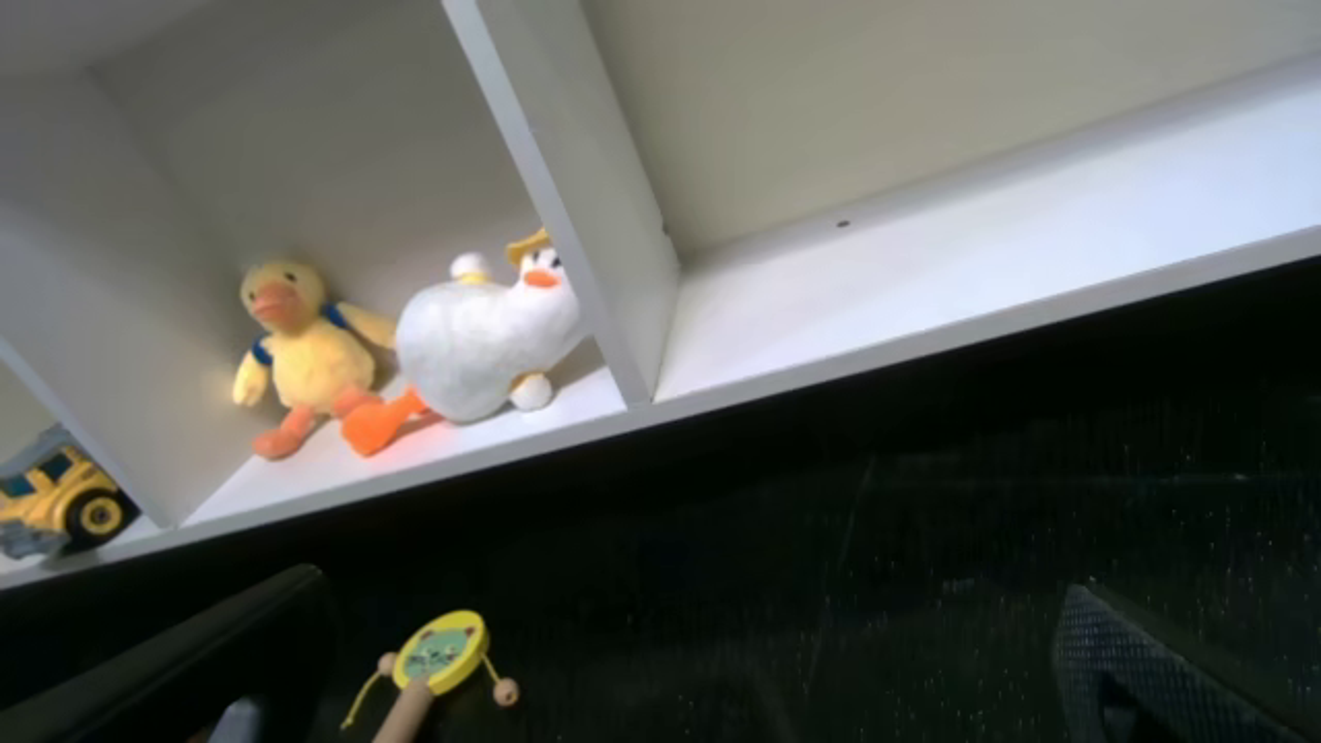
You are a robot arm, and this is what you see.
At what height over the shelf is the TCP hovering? The drop is 83 mm.
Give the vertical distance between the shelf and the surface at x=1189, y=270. Its height is 0 mm.
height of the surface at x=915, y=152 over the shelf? Its height is 19 mm.
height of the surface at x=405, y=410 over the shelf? Its height is 17 mm.
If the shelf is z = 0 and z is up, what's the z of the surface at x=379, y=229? It's 99 mm up.
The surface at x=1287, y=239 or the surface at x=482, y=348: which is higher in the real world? It's the surface at x=482, y=348.
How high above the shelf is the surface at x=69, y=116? It's 228 mm up.
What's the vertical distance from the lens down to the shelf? The camera is at 152 mm.
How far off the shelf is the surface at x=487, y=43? Its height is 166 mm.
